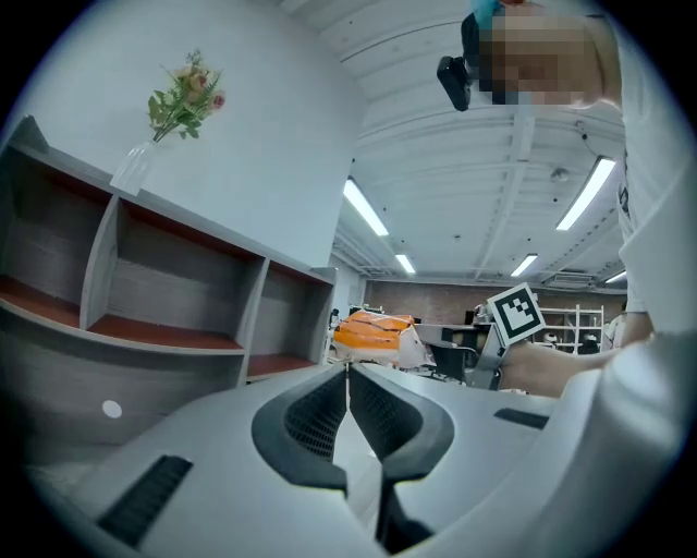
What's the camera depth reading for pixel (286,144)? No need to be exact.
49 cm.

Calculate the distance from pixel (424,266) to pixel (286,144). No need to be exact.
441 cm.

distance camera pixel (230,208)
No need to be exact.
37 cm.

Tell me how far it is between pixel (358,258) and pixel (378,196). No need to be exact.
231 cm.

